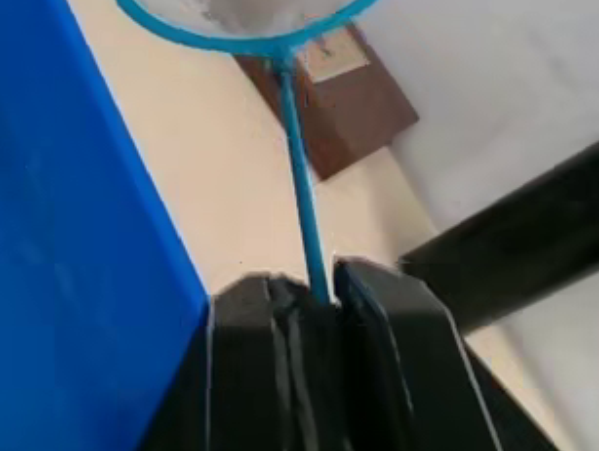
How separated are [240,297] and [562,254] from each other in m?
0.47

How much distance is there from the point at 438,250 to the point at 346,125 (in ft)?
0.37

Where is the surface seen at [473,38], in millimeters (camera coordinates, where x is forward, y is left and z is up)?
(661, -146, 159)

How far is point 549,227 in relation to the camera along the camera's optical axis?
516 millimetres

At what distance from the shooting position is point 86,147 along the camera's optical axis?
0.958 feet

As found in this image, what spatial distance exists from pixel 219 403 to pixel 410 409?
0.052 feet

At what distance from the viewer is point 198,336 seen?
7.2cm

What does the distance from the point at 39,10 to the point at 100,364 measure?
143 millimetres

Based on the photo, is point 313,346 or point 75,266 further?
point 75,266

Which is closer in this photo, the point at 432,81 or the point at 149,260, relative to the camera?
the point at 149,260

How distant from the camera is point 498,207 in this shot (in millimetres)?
544

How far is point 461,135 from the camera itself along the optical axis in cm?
68.1

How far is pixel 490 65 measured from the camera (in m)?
0.66

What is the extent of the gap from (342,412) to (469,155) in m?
0.63

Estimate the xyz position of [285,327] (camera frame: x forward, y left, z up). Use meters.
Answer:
(0.077, 0.002, -0.010)

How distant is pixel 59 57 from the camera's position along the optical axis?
29.8 cm

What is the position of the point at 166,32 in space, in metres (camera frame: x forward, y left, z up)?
(0.174, 0.031, 0.044)

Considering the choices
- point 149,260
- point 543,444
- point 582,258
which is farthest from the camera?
point 582,258

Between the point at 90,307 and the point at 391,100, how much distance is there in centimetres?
38.5

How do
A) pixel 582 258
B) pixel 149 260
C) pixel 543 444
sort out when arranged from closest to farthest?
pixel 543 444 < pixel 149 260 < pixel 582 258

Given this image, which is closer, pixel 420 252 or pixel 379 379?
pixel 379 379

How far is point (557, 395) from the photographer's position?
670mm

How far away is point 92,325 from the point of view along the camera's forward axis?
0.29m
